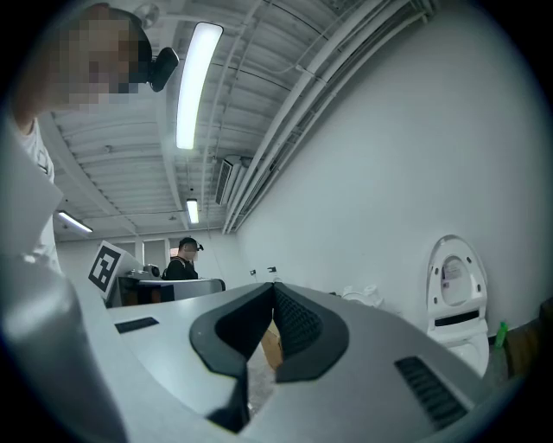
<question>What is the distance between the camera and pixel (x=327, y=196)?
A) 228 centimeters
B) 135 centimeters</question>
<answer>B</answer>
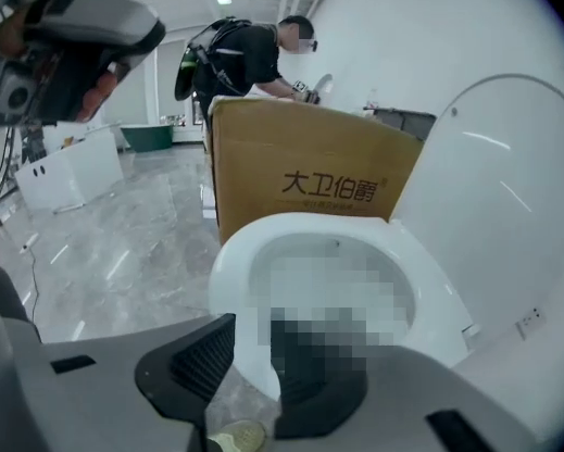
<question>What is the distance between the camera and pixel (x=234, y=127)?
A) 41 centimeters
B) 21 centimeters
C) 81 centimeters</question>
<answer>A</answer>
